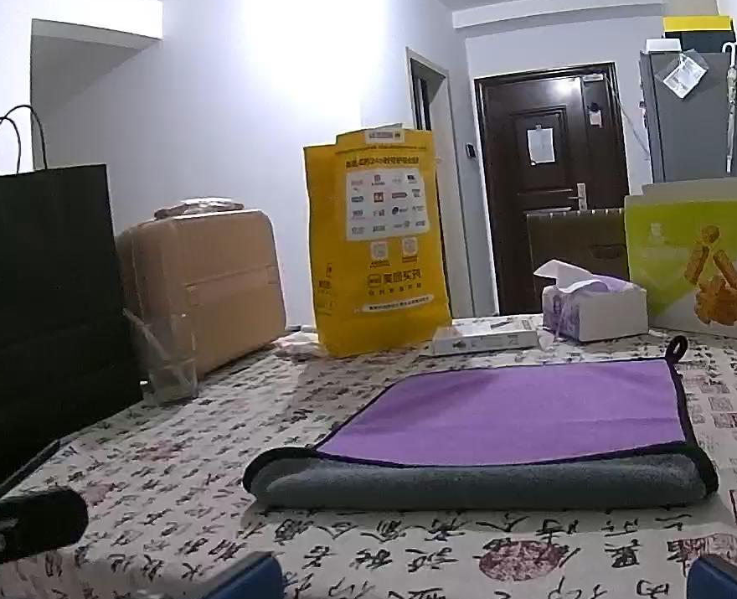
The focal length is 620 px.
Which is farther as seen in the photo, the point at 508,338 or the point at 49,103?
the point at 49,103

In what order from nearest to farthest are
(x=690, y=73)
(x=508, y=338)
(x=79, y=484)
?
1. (x=79, y=484)
2. (x=508, y=338)
3. (x=690, y=73)

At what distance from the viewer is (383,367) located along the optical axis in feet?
2.52

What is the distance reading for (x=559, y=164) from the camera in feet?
16.06

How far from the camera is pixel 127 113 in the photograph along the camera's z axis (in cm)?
380.8

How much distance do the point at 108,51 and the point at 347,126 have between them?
186.0cm

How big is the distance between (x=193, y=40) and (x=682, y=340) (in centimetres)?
368.1

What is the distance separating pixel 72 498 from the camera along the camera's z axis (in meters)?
0.18

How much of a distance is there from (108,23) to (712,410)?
3814 mm

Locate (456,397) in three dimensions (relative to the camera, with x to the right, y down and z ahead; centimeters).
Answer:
(8.0, 9.0, 56.2)

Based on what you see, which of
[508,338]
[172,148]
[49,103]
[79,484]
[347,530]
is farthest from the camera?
[49,103]

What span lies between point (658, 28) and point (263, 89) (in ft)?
10.30

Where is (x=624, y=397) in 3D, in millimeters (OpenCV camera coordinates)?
(212, 79, 482)

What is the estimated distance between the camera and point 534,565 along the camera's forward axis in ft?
0.88

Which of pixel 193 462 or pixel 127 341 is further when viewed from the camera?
pixel 127 341

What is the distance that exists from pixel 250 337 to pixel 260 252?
0.478 ft

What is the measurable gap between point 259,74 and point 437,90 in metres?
1.65

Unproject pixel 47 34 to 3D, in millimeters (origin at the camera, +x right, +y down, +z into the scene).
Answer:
(-1892, -1571, 3009)

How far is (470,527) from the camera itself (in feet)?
1.05

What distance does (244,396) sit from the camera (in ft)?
2.40

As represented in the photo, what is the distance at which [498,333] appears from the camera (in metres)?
0.75

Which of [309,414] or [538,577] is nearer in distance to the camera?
[538,577]

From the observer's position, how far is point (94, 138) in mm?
3961
